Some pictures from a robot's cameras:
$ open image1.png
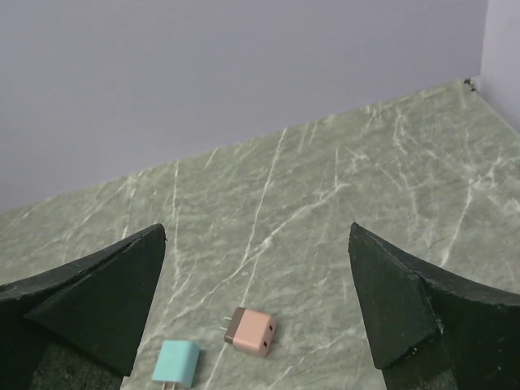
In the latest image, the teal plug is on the left.
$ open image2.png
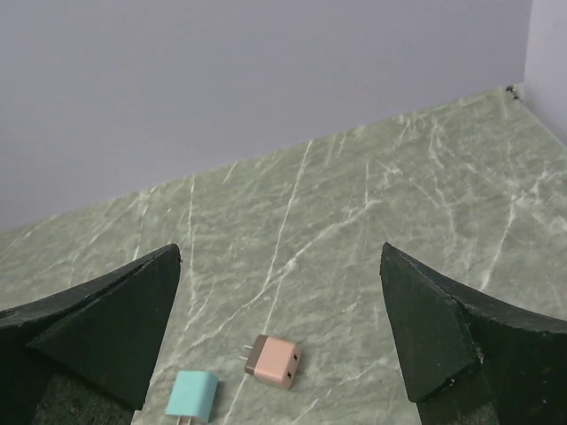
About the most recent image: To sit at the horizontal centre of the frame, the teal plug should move right.
